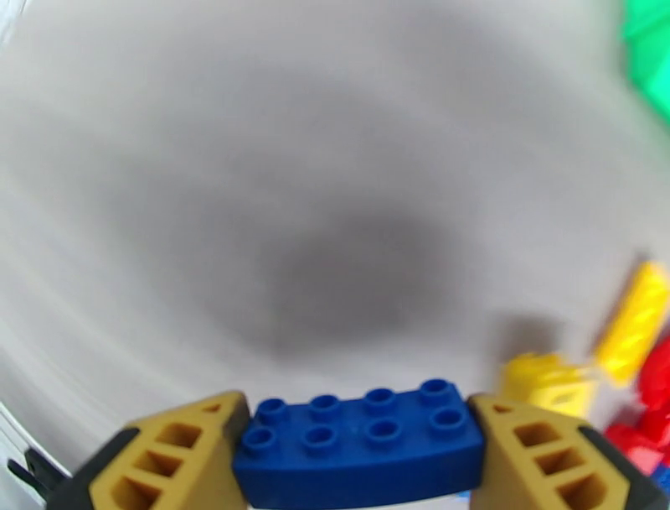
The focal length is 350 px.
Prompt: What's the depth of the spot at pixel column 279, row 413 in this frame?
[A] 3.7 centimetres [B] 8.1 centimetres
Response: [B] 8.1 centimetres

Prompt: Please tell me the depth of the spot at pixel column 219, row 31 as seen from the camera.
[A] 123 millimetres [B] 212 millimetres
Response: [A] 123 millimetres

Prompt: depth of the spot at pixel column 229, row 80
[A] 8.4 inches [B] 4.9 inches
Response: [B] 4.9 inches

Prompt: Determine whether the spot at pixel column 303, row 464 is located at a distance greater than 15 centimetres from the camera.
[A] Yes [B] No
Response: [B] No

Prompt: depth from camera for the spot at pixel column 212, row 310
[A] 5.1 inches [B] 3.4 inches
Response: [A] 5.1 inches

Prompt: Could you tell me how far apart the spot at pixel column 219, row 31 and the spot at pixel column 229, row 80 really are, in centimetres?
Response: 2.8 centimetres.

